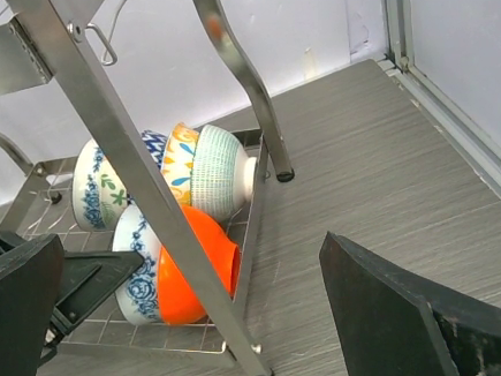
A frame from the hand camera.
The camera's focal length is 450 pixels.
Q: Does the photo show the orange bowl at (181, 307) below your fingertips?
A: yes
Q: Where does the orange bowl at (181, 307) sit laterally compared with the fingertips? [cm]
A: 1.1 cm left
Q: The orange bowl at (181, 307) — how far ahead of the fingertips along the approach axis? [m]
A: 0.089 m
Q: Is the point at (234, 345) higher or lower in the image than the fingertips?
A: lower
